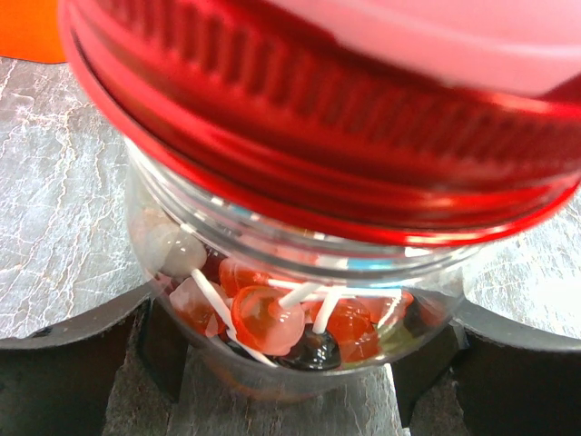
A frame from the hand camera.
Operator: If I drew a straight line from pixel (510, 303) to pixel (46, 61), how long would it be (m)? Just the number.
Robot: 0.287
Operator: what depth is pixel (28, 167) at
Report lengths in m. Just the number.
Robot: 0.174
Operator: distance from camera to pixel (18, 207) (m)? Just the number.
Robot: 0.163
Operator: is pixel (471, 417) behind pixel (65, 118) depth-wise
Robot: No.
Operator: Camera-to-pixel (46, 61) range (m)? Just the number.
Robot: 0.211
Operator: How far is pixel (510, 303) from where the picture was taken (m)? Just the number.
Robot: 0.165
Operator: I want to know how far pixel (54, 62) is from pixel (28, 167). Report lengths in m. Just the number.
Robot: 0.079
